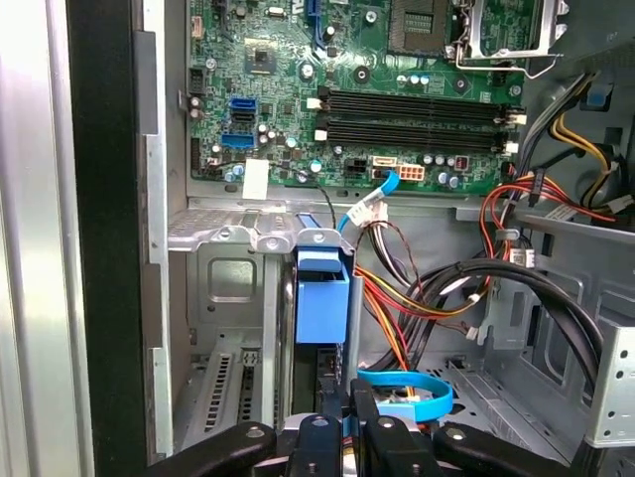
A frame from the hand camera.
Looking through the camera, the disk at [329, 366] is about 17 centimeters away.
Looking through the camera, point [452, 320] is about 35 centimeters away.
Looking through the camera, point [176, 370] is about 25 centimeters away.
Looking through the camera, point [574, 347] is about 22 centimeters away.
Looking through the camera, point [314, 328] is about 16 centimeters away.
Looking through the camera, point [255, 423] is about 11 centimeters away.
